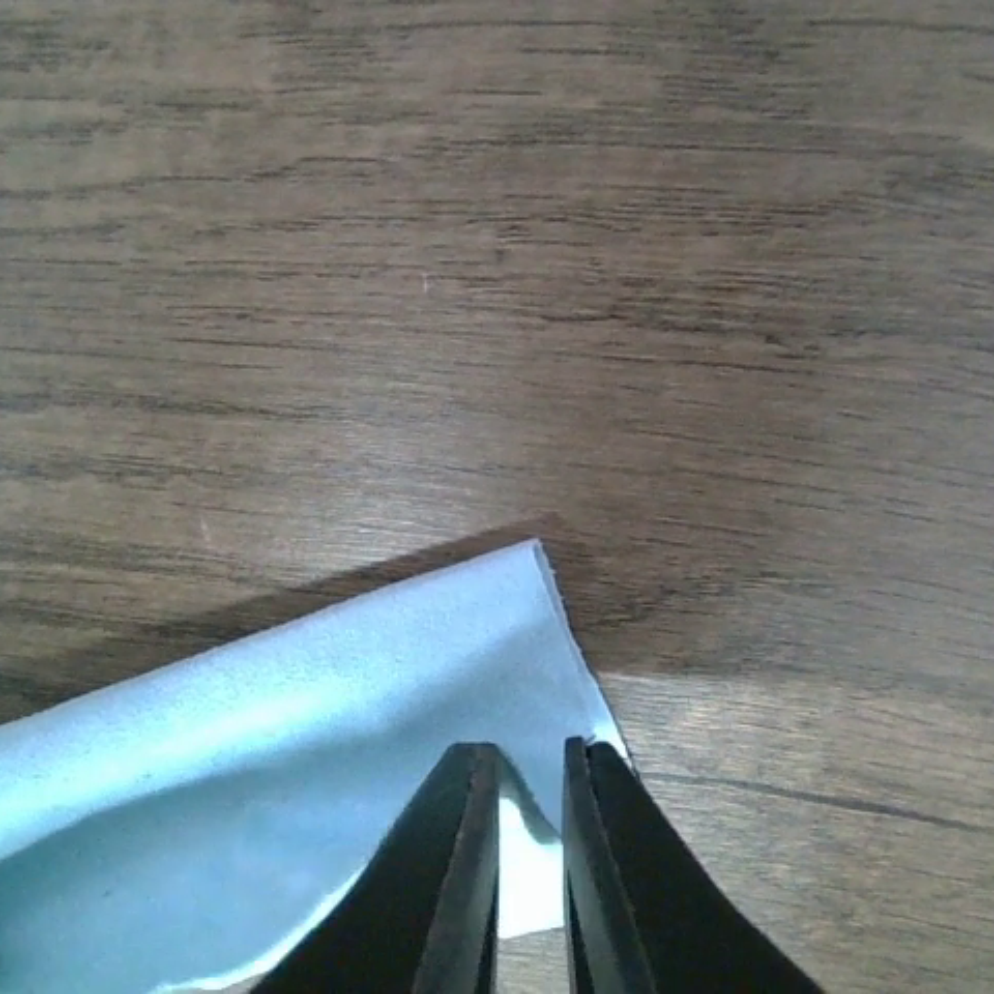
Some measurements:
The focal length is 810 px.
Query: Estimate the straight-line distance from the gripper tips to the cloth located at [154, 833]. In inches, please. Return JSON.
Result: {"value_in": 2.5}
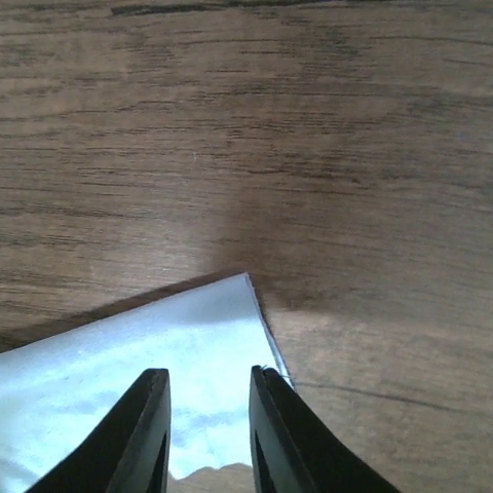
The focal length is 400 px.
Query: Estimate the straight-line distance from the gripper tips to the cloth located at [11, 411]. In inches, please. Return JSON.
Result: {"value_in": 3.5}
